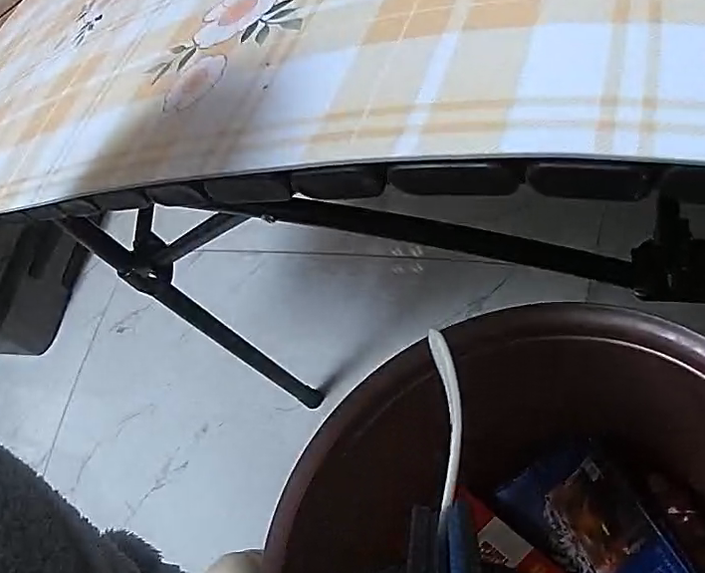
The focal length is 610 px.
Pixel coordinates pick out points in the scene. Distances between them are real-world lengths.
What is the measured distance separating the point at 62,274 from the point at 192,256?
1.104 feet

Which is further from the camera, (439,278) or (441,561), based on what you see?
(439,278)

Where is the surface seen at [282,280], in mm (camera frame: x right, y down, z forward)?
(-96, -9, 841)

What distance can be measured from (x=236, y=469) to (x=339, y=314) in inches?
9.10

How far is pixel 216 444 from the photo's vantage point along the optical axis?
0.761m

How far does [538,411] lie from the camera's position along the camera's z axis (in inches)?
12.59

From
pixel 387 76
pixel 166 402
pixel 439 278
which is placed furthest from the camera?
pixel 166 402

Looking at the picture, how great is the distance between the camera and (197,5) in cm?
23.7

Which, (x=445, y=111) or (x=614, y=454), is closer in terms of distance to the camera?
(x=445, y=111)

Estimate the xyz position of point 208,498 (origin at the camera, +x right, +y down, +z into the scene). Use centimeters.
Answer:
(-18.7, 26.0, 72.7)

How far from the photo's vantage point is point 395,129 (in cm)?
13.5

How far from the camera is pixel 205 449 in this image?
0.765m

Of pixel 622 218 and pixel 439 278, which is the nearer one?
pixel 622 218

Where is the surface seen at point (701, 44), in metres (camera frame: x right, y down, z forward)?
(0.071, -0.055, 0.109)

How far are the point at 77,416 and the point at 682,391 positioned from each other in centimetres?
93.8

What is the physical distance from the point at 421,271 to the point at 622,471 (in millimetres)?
453

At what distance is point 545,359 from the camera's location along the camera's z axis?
28.0 cm

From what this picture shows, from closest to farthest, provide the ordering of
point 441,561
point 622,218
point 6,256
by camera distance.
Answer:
point 441,561, point 622,218, point 6,256

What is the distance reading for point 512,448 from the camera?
1.135ft

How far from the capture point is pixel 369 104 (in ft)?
0.473

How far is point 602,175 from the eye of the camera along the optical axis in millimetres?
110

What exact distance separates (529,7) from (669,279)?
189 mm

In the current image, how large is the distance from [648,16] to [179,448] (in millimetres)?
783
